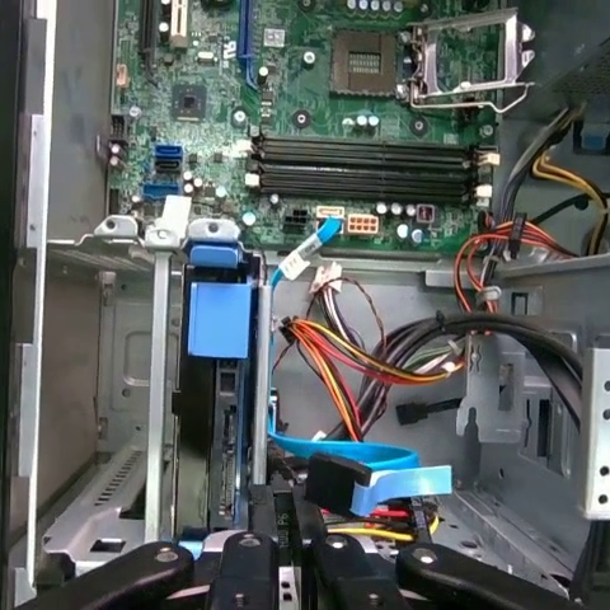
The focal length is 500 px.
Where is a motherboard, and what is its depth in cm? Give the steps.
Location: (266, 111)
Edge pixels: (112, 127), (494, 127)
Size in the image = 494 - 112 = 382 px
Real size ≈ 24.6 cm
Depth = focal length × real size / size in the image = 500 × 24.6 / 382 = 32.2 cm
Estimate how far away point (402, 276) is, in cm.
33.5
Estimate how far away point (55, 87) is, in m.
0.236
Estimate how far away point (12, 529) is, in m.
0.168
